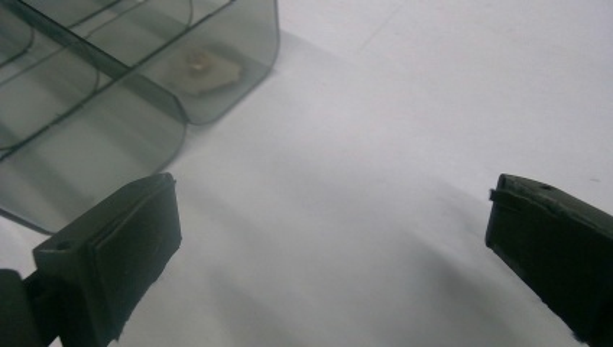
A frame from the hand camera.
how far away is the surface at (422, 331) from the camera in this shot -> 10 centimetres
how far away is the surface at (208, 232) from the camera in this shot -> 11 centimetres
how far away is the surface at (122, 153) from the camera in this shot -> 13 centimetres
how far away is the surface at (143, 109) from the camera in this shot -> 14 centimetres
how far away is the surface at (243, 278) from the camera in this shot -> 10 centimetres
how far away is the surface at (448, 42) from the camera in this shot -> 17 centimetres
